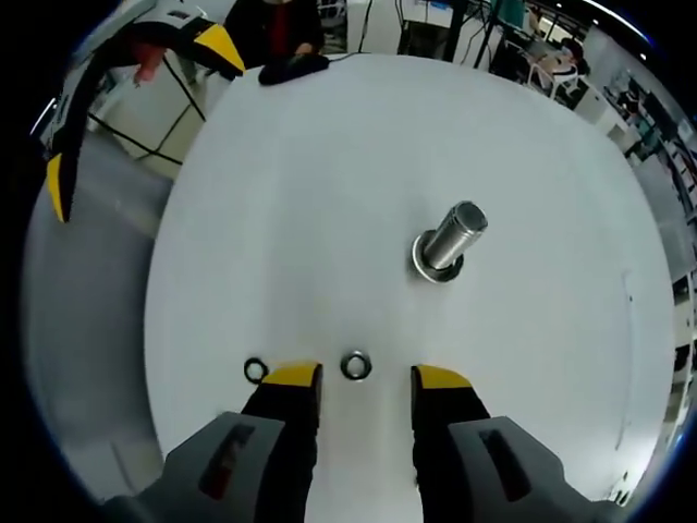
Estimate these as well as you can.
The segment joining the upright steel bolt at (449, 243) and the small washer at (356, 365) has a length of 0.089 m.
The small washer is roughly 0.018 m across.
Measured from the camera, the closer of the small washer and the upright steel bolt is the upright steel bolt.
